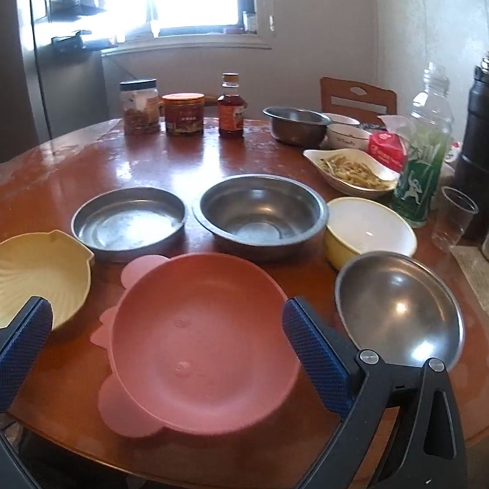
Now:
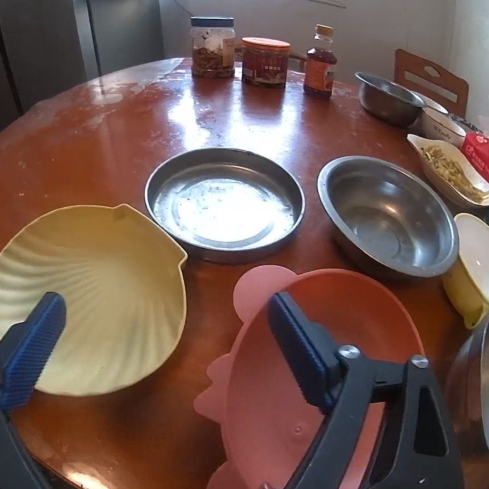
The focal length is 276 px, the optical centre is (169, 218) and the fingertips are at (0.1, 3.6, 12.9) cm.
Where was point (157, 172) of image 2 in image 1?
[81, 209]
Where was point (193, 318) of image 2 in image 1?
[100, 298]
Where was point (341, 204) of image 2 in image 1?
[223, 215]
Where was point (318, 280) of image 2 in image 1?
[183, 260]
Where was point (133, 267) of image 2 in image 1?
[61, 271]
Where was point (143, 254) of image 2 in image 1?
[67, 261]
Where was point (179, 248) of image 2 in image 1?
[89, 251]
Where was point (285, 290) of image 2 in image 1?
[158, 268]
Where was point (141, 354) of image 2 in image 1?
[56, 319]
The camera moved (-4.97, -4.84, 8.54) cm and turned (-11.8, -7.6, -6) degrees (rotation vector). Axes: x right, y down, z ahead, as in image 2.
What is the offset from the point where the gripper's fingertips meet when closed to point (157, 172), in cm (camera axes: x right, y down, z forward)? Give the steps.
Match in image 1: (81, 209)
Lens distortion: too large to triangulate
Estimated depth ≈ 25.3 cm
Right of the camera = (x - centre x) · depth / focal length = (157 - 169) · 25.3 / 276 = -1.1 cm
Down from the camera = (y - centre y) · depth / focal length = (172 - 218) · 25.3 / 276 = -4.2 cm
From the fingertips = (right, down, depth) - fingertips = (-1.1, -4.2, 25.3) - (0.1, 3.6, 12.9) = (-1.2, -7.8, 12.4) cm
Between the fingers? no
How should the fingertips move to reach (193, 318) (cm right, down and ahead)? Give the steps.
Match in image 1: (100, 298)
Lens distortion: small
Without the rotation = (100, 298) rotated by (11.8, 7.6, 6) degrees = (135, 233)
Disparity in y = 233 - 318 = -85 px
Pixels from centre = 233 - 218 = 15 px
Depth = (focal length · move down - pixels from centre · move ahead) / disparity = (276 · (-4.84) - 15 · 8.54) / (-85) = (-1335.84 - 128.1) / (-85) = -1463.94 / (-85) = 17.2 cm
Right of the camera ≈ 1.6 cm
Down from the camera ≈ 6.5 cm
From the fingertips = (right, down, depth) - fingertips = (1.6, 6.5, 17.2) - (0.1, 3.6, 12.9) = (1.5, 2.9, 4.3) cm
Between the fingers? no
